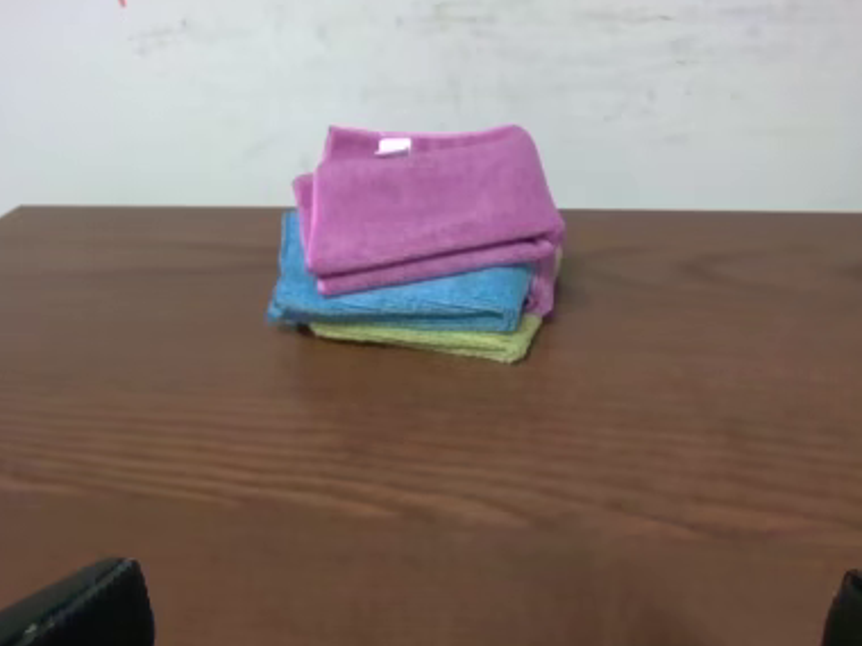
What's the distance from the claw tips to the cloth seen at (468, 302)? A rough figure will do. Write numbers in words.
Thirty-two centimetres.

